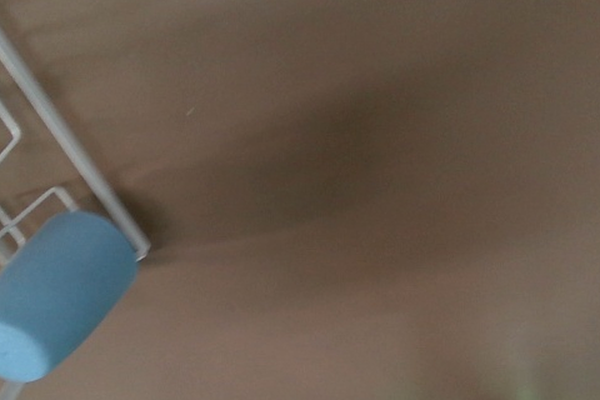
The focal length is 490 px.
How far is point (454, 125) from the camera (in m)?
0.35
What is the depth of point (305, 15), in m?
0.31
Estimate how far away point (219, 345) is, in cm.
50.6
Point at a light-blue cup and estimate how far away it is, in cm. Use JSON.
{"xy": [46, 298], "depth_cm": 29.7}
